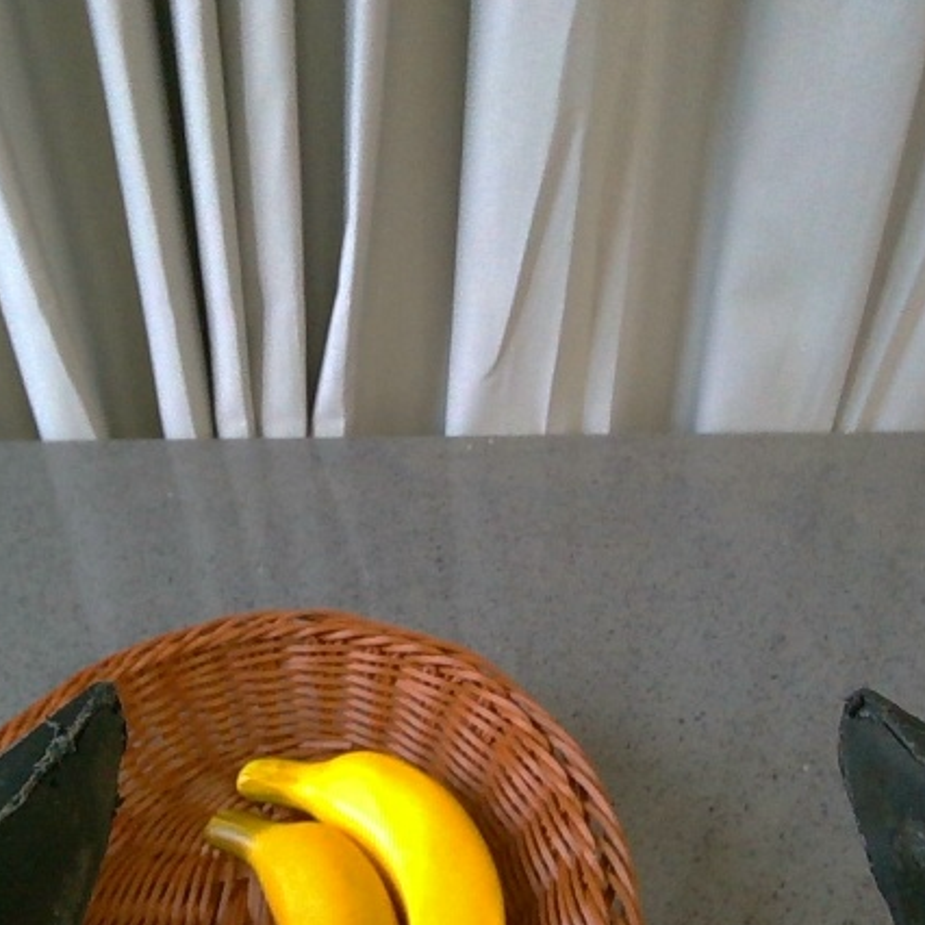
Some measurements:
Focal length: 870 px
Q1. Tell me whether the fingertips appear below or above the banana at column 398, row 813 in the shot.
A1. above

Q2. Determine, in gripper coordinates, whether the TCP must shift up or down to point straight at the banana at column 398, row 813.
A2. down

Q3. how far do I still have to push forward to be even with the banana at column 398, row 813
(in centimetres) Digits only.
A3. 14.0

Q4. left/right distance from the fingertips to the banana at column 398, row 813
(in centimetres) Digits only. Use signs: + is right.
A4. -1.3

